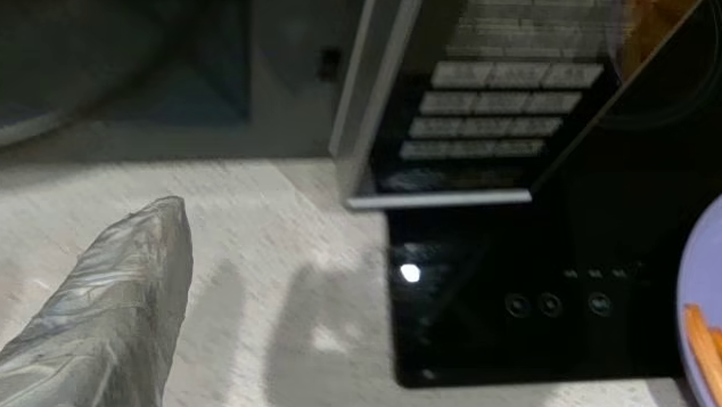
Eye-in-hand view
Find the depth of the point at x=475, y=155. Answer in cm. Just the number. 34.5
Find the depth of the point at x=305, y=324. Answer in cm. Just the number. 37.9
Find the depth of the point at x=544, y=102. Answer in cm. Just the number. 30.8
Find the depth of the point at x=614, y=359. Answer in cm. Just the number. 39.7
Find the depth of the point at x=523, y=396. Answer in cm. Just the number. 38.3
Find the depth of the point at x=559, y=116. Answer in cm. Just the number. 31.9
